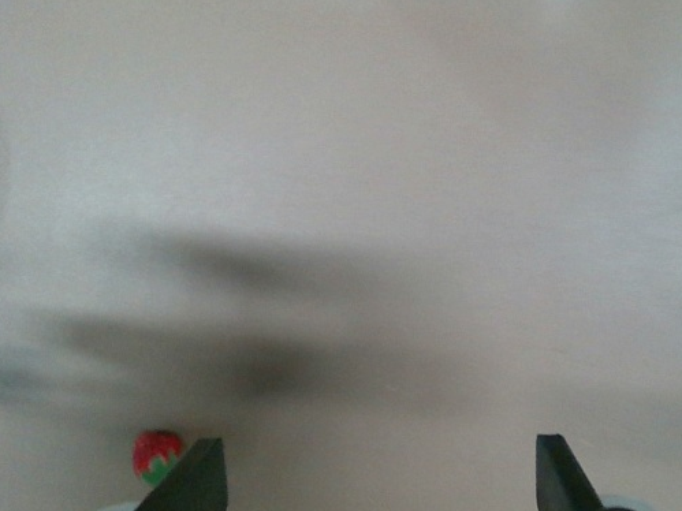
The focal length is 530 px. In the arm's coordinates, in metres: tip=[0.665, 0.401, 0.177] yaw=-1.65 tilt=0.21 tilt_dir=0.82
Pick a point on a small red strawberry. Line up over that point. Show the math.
Small red strawberry: pixel (159, 450)
Where the gripper would land: (441, 350)
Offset right in the image ~ -0.186 m
Offset up in the image ~ -0.067 m
Image right, in the arm's axes = (cos(yaw), sin(yaw)) = (cos(-1.65), sin(-1.65)) = (-0.079, -0.997)
Image up, in the arm's axes = (-sin(yaw), cos(yaw)) = (0.997, -0.079)
Move = offset right * image right + offset up * image up = -0.186 * (-0.079, -0.997) + (-0.067) * (0.997, -0.079) = (-0.052, 0.191) m
New position = tip + move = (0.665, 0.401) + (-0.052, 0.191) = (0.613, 0.592) m
Distance to move = sqrt((-0.052)**2 + 0.191**2) = 0.198 m
Lined up already (within 0.02 m)? 0.198 >= 0.02, so no
